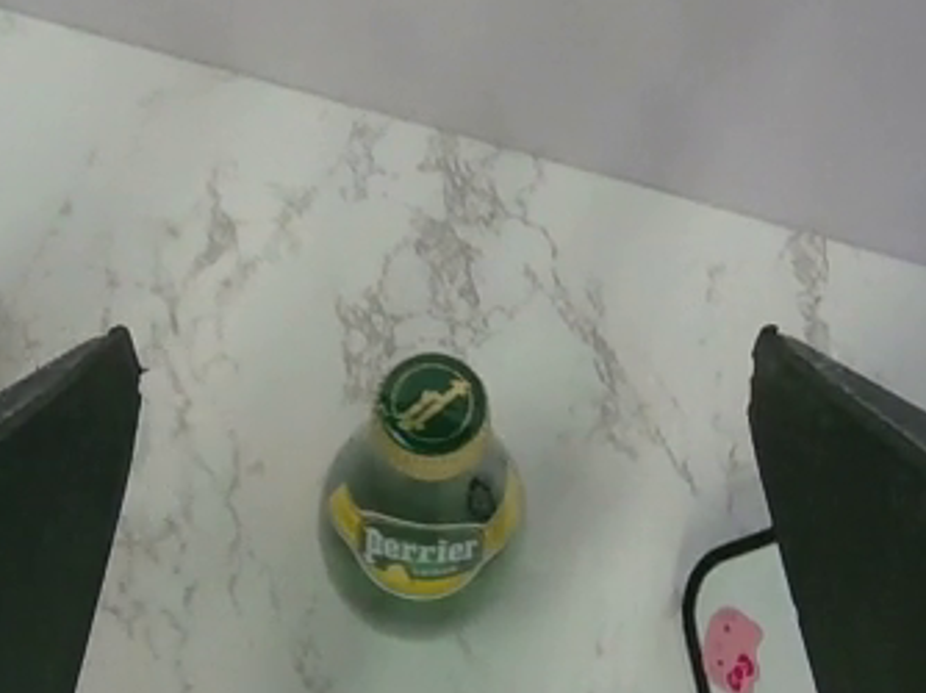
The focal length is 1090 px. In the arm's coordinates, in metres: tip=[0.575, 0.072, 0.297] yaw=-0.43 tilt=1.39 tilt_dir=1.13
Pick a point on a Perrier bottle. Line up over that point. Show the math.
Perrier bottle: at (420, 508)
Where the gripper would land: (395, 667)
Error right in the image ≈ 0.002 m
Error up in the image ≈ 0.019 m
Image right, in the arm's axes = (cos(yaw), sin(yaw)) = (cos(-0.43), sin(-0.43)) = (0.909, -0.417)
Image up, in the arm's axes = (-sin(yaw), cos(yaw)) = (0.417, 0.909)
Move = error right × image right + error up × image up = 0.002 × (0.909, -0.417) + 0.019 × (0.417, 0.909) = (0.010, 0.016) m
New position = tip + move = (0.575, 0.072) + (0.010, 0.016) = (0.585, 0.088) m
Distance to move = √(0.010² + 0.016²) = 0.019 m
Lined up to begin with (within 0.02 m)? 0.019 < 0.02, so yes
